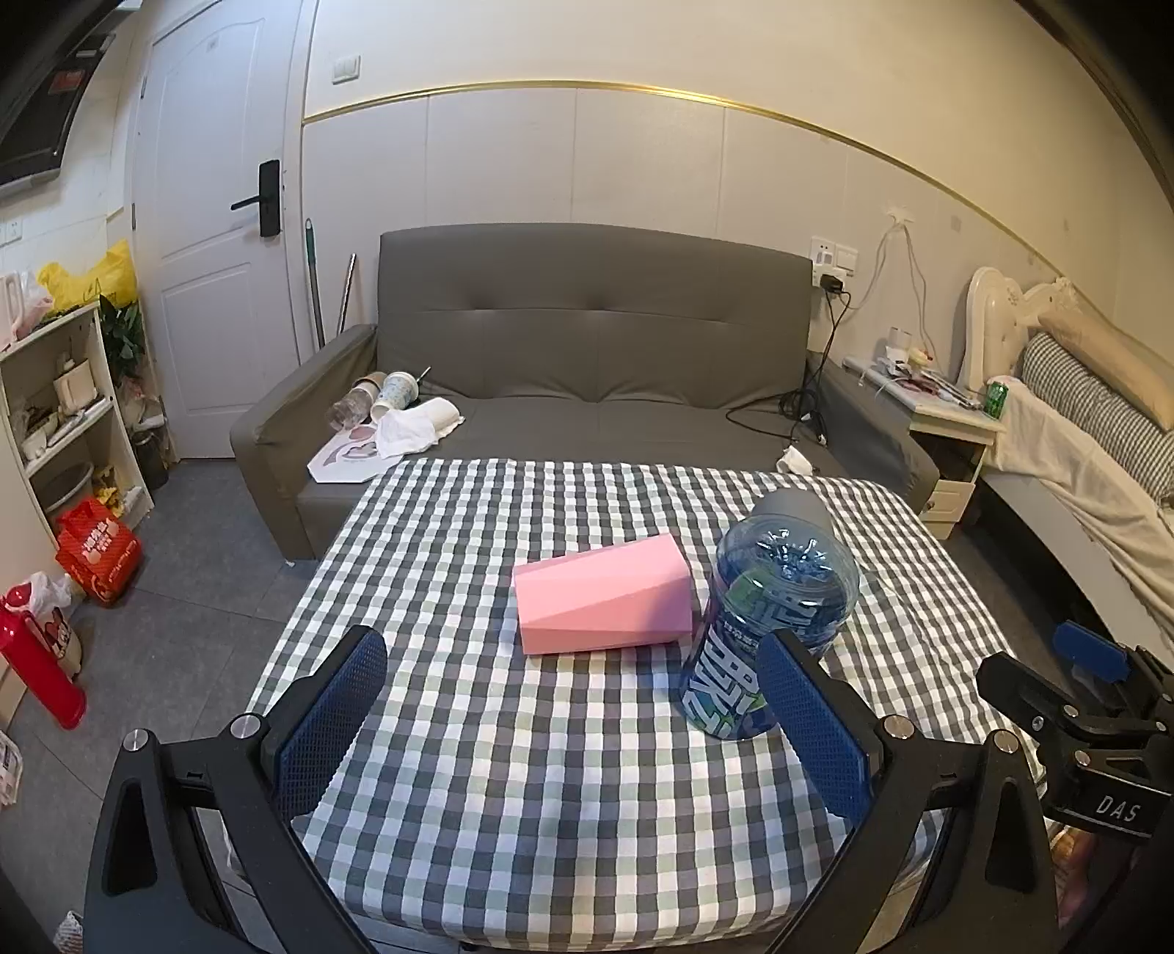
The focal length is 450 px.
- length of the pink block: 9.5cm
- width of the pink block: 5.7cm
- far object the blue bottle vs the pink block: the pink block
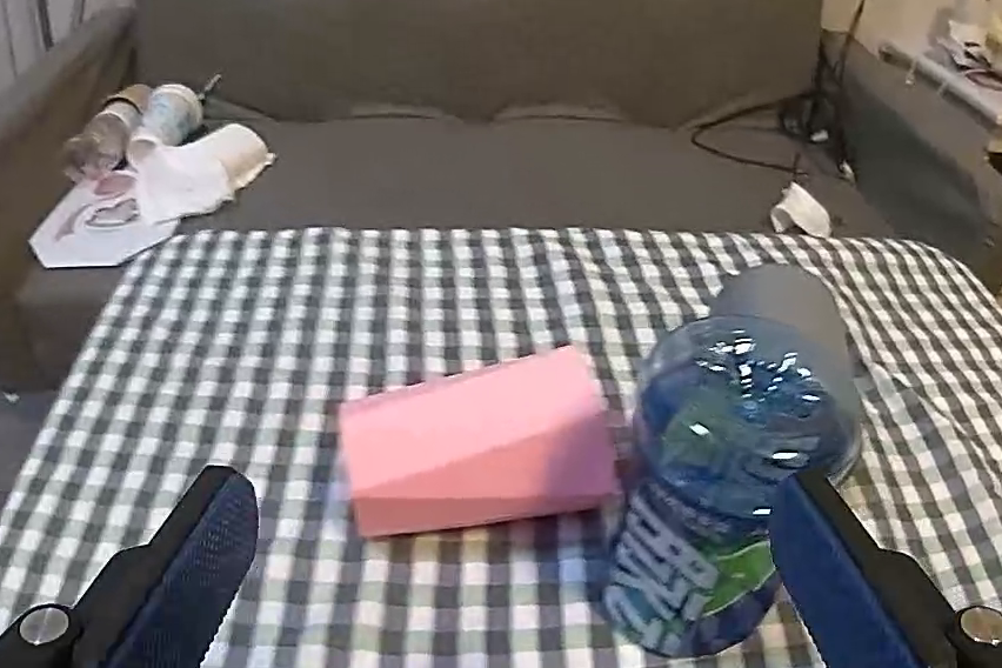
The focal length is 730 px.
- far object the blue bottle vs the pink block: the pink block
